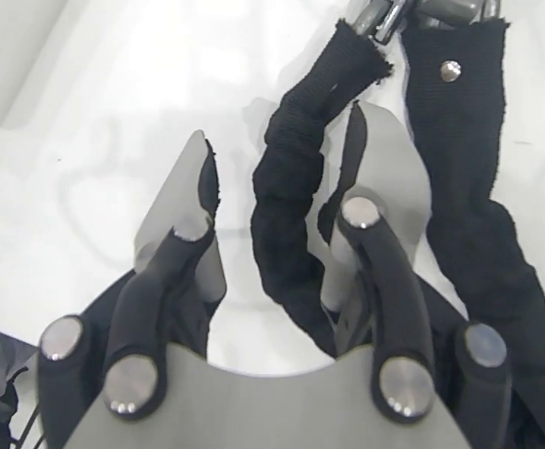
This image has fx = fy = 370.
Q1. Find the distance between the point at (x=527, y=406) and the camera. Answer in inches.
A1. Roughly 6.7 in

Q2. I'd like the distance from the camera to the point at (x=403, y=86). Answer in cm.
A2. Roughly 13.2 cm

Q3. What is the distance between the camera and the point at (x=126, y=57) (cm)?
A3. Roughly 14.2 cm

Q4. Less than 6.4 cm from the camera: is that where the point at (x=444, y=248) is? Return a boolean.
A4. False

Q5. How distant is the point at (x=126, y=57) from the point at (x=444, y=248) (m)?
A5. Roughly 0.154 m

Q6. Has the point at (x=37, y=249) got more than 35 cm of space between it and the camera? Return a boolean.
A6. False

